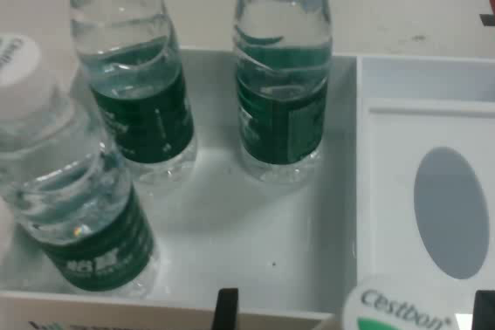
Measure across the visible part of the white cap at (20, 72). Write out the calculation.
True span ≈ 3.3 cm
Edges: (20, 35), (20, 117)
Span in pixels = 117 - 35 = 82 px
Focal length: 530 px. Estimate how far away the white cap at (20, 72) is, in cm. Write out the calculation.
Distance = focal length · true span / span in pixels = 530 · 3.3 / 82 = 21.3 cm
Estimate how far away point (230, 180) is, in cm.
40.7
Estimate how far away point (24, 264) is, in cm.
30.3
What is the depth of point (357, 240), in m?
0.293
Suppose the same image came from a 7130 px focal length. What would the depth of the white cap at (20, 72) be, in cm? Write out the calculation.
Distance = focal length · true span / span in pixels = 7130 · 3.3 / 82 = 286.9 cm
